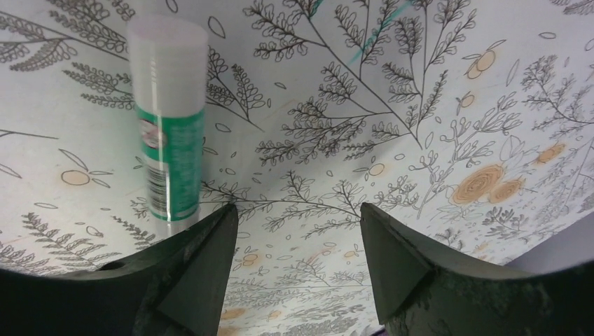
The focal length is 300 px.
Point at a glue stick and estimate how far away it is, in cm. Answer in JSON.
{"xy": [167, 41], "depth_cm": 8.1}
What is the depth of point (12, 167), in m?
0.10
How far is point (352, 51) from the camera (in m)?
0.11
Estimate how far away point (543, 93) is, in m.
0.16
